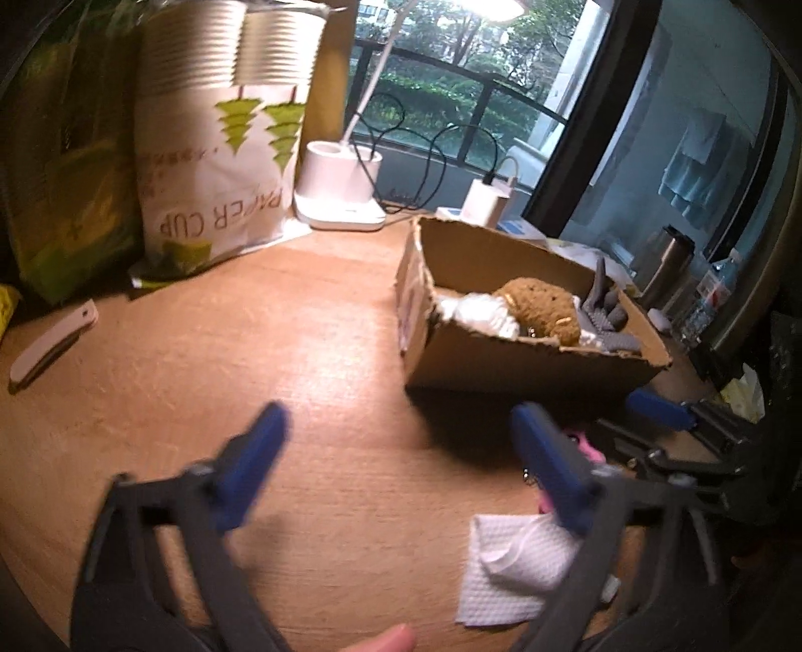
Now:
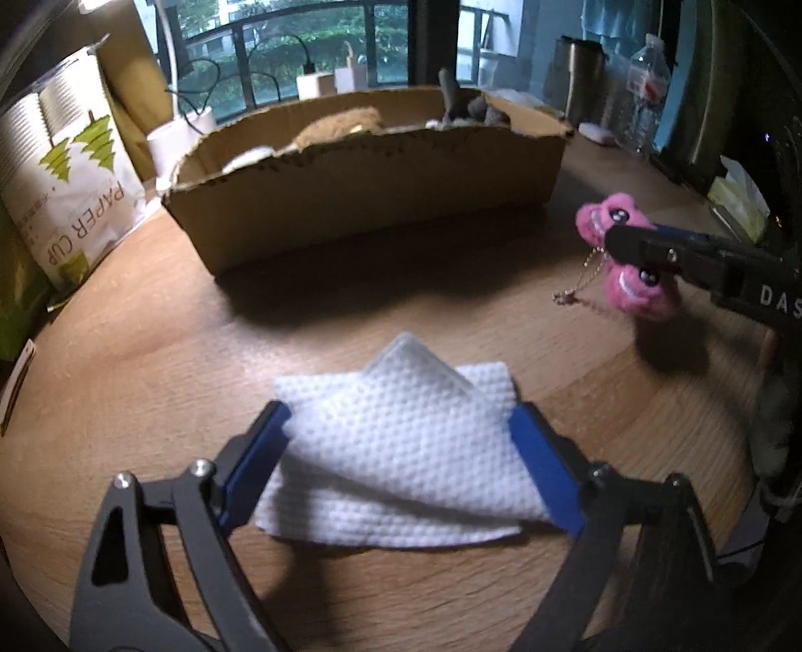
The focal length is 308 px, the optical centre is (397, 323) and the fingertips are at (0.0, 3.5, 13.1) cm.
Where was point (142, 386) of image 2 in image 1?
[324, 484]
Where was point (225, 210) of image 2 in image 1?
[467, 354]
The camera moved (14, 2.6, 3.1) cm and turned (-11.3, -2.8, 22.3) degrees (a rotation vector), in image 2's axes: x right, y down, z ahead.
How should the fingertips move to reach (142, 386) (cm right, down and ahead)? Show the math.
Same point in image 1: (324, 484)
Lens distortion: too large to triangulate
Depth ≈ 12.3 cm
Right of the camera ≈ -14.1 cm
Down from the camera ≈ 3.5 cm
From the fingertips = (right, down, depth) - fingertips = (-14.1, 3.5, 12.3) - (0.0, 3.5, 13.1) = (-14.1, 0.0, -0.8) cm
Between the fingers? no
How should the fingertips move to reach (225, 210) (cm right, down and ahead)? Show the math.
Same point in image 1: (467, 354)
Lens distortion: too large to triangulate
Depth ≈ 13.4 cm
Right of the camera ≈ -9.0 cm
Down from the camera ≈ -5.9 cm
From the fingertips = (right, down, depth) - fingertips = (-9.0, -5.9, 13.4) - (0.0, 3.5, 13.1) = (-9.0, -9.4, 0.3) cm
Between the fingers? no
